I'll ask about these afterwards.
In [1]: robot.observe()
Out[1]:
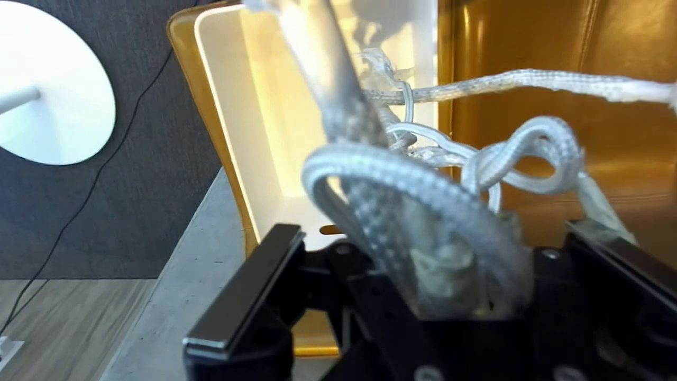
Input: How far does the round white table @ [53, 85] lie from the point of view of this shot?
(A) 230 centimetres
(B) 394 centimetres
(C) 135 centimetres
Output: C
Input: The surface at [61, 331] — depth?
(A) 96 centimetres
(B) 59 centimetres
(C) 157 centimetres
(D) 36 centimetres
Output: C
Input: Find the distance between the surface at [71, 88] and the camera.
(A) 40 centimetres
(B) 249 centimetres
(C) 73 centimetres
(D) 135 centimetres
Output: D
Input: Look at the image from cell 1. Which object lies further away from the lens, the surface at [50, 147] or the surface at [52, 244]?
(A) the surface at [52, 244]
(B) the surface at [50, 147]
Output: A
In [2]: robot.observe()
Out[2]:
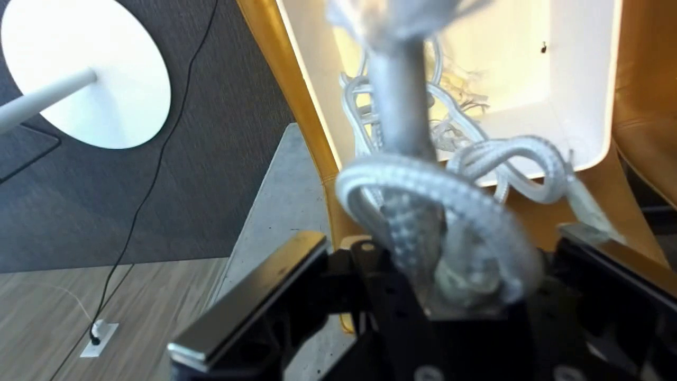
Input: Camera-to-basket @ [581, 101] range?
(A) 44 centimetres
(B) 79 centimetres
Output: A
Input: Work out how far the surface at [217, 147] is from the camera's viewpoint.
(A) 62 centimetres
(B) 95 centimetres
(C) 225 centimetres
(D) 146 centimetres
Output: D
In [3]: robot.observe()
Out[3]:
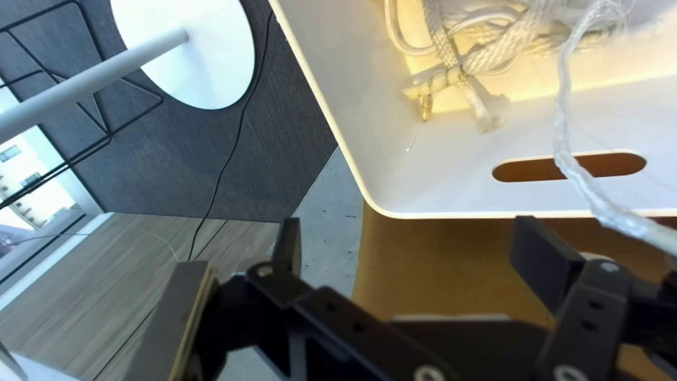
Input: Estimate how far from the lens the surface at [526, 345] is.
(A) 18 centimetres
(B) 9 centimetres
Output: B
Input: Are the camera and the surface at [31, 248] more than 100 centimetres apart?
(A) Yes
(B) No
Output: A
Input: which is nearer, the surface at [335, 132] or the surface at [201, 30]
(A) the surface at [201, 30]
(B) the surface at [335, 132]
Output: B
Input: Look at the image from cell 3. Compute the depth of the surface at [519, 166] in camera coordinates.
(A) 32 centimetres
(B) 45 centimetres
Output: A
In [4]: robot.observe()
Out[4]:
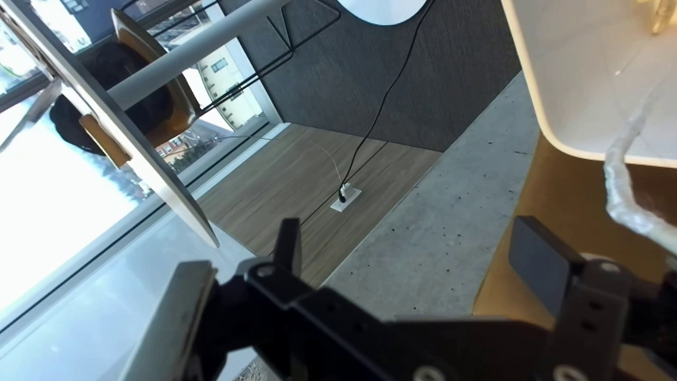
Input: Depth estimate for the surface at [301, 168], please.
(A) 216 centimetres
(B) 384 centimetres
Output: A
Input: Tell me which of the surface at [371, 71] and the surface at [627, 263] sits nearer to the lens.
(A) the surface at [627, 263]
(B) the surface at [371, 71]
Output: A
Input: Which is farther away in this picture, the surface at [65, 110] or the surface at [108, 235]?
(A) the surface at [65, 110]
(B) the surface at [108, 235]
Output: B
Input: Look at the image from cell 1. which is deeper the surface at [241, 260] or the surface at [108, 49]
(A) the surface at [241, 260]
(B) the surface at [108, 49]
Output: B
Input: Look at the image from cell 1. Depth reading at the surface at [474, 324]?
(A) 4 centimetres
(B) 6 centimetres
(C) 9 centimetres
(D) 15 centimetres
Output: C
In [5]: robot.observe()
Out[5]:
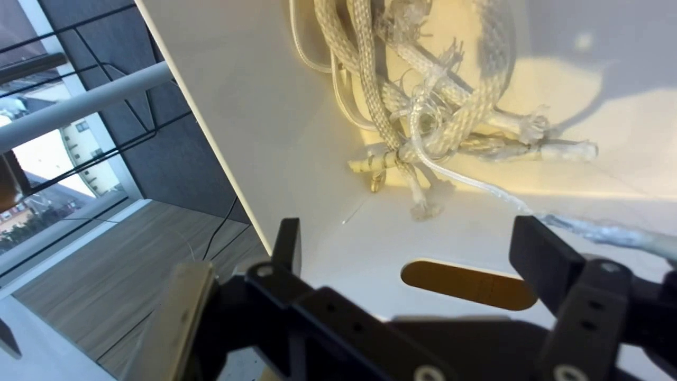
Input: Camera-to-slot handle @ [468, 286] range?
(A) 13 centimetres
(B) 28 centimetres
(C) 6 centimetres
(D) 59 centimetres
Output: B
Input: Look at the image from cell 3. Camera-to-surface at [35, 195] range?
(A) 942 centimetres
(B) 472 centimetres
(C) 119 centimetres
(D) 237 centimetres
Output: D
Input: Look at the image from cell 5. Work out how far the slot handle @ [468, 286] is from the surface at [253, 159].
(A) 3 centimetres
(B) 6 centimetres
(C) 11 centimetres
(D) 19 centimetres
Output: D
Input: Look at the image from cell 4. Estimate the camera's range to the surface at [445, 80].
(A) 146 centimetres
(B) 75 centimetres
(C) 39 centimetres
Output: A
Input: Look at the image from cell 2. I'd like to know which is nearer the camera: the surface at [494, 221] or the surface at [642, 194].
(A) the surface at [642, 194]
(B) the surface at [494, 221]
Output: B
